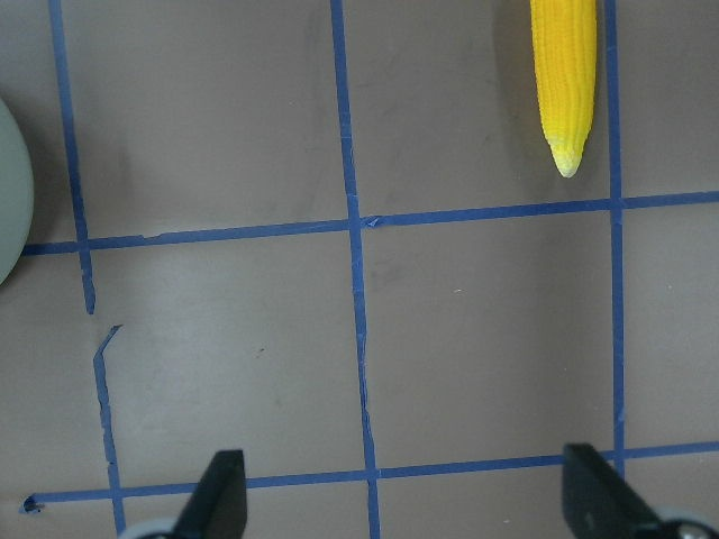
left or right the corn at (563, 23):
right
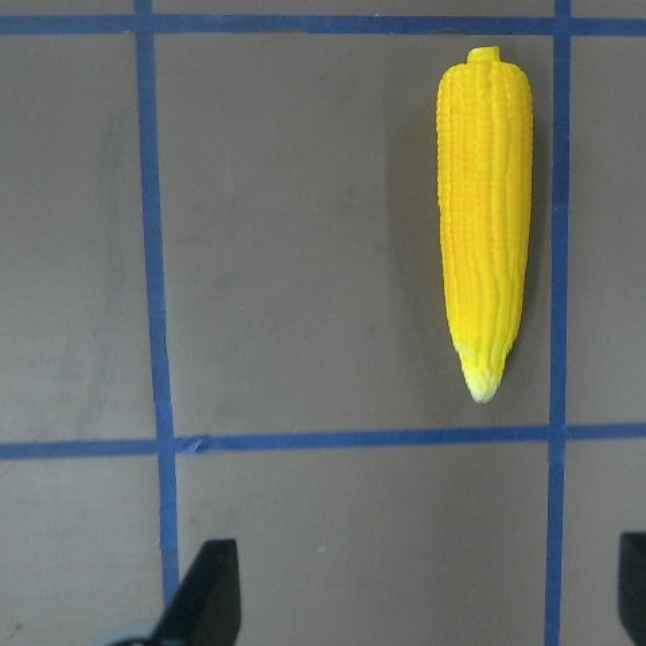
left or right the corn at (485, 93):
right
